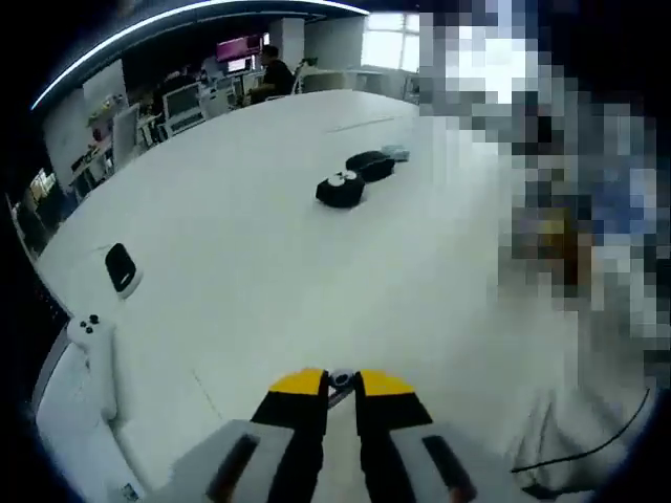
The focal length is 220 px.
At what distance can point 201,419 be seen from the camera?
12.7 centimetres

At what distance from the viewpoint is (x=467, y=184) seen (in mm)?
363

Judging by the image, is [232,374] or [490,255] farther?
[490,255]

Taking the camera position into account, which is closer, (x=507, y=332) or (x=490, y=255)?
(x=507, y=332)

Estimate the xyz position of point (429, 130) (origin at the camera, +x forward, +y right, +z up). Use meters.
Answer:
(0.557, 0.280, 0.427)

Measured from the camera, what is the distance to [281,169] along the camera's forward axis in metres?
0.353

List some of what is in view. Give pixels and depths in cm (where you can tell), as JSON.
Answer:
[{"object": "white table", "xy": [263, 252], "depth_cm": 23.9}, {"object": "earbud", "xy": [337, 381]}]

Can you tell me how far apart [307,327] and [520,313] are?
0.253 m

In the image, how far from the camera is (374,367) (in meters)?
0.172

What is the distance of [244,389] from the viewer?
15.2 centimetres

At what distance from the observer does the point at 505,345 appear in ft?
0.592

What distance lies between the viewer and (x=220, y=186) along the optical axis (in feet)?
1.064

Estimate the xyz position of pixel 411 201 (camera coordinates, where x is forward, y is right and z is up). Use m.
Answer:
(0.308, 0.107, 0.097)

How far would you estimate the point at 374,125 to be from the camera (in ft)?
1.729

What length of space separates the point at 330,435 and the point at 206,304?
0.170 m

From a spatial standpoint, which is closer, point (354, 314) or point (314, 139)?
point (354, 314)

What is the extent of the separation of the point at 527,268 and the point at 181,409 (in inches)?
18.07

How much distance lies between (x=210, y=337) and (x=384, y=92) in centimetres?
511.3
